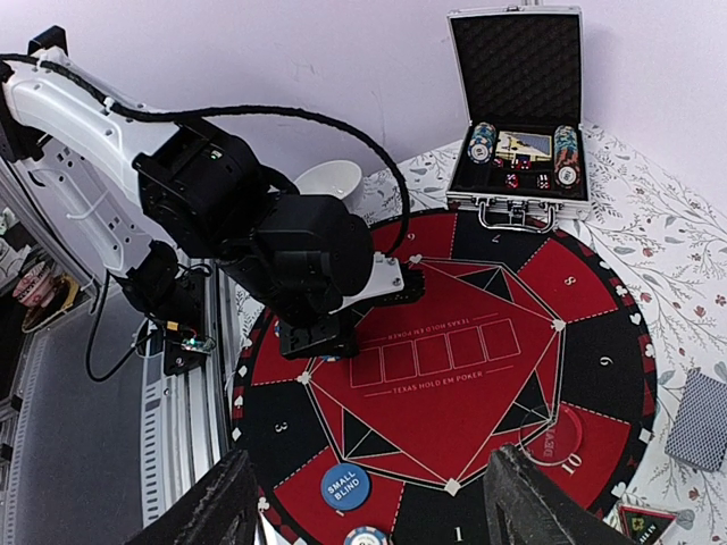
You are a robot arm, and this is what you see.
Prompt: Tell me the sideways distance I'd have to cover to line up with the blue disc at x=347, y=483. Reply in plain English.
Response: 0.7 in left to line up with the blue disc at x=347, y=483.

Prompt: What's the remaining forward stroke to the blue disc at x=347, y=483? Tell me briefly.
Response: Around 6.0 in to go.

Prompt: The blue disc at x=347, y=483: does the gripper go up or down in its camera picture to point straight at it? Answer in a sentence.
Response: It's down.

